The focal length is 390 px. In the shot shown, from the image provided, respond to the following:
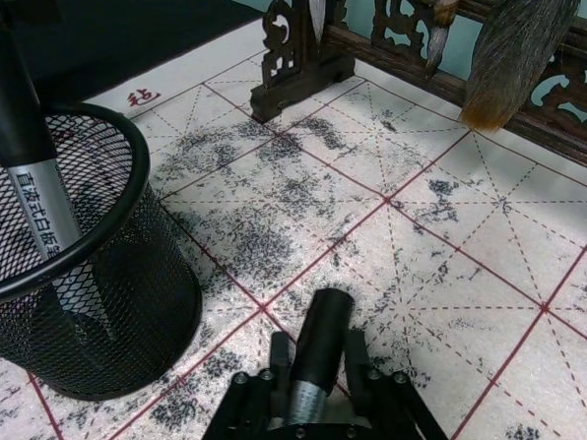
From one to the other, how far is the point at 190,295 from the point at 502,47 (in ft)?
0.57

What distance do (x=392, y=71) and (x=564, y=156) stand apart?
105mm

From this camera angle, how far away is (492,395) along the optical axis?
0.543 ft

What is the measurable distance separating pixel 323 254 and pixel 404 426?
11.0cm

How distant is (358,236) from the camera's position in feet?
0.73

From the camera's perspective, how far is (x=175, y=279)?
0.17 metres

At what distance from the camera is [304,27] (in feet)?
0.87

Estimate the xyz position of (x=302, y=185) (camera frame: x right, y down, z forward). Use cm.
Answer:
(0.6, -2.2, 24.9)

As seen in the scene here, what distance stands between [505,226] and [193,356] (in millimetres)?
185

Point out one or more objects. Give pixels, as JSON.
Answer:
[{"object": "water-based marker", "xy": [314, 351]}, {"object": "black wire-mesh cup", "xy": [98, 327]}]

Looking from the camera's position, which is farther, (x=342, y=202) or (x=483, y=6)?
(x=342, y=202)

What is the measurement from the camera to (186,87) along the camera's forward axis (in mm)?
329

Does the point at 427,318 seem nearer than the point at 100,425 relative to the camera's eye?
No

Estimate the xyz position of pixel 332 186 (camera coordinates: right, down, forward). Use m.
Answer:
(0.025, -0.021, 0.247)

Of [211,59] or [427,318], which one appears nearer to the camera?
[427,318]

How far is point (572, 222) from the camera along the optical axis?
222 millimetres

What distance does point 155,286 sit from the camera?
0.15m

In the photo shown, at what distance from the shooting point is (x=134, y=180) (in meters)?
0.12
